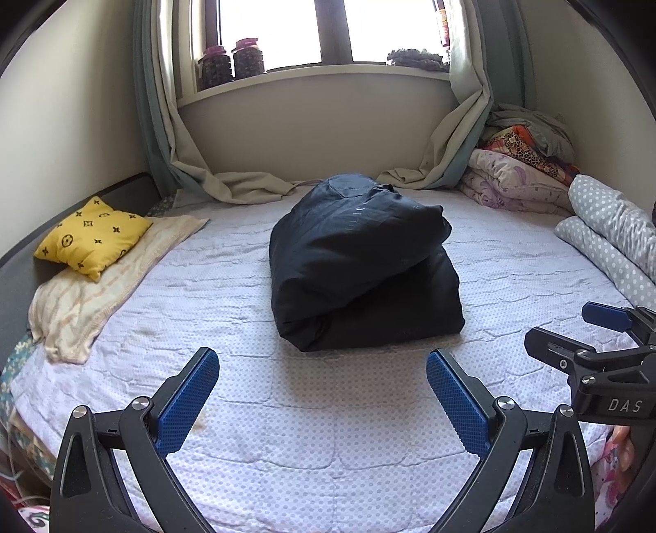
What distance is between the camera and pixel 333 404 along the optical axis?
287 mm

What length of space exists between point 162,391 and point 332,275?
0.836 ft

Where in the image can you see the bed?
(328, 431)

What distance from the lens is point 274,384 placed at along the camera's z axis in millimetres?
323

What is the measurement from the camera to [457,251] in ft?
1.772

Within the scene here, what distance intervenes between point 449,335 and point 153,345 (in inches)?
21.51

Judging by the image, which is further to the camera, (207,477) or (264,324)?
(264,324)

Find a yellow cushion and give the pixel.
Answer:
(92, 236)

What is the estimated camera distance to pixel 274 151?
1015 mm

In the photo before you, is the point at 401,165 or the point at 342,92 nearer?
the point at 342,92

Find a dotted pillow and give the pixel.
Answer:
(611, 234)

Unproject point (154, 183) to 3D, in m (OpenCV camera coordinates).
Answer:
(-0.847, -0.482, 1.013)

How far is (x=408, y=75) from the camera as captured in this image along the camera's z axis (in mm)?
788

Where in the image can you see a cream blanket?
[94, 287]

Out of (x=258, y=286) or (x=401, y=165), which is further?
(x=401, y=165)

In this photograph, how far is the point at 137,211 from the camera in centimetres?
90.1

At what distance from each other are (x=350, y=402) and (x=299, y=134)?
1.055 m

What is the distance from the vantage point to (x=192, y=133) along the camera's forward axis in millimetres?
928

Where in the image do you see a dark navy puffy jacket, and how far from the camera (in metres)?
(361,267), 0.311 metres

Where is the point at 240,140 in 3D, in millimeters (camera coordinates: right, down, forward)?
(-364, -622, 974)

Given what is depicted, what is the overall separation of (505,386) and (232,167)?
4.035 ft

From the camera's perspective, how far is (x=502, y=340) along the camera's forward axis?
1.054 ft
